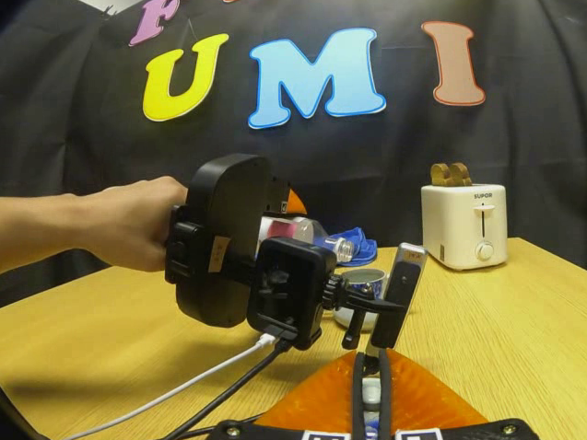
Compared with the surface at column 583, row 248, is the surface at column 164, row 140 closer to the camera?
no
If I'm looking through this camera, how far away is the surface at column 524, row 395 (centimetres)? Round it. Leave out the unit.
13
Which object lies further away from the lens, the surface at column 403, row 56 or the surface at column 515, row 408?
surface at column 403, row 56
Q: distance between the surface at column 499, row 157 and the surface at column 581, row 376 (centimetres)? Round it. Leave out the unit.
65
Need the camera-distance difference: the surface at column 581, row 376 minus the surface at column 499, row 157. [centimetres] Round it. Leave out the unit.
-48
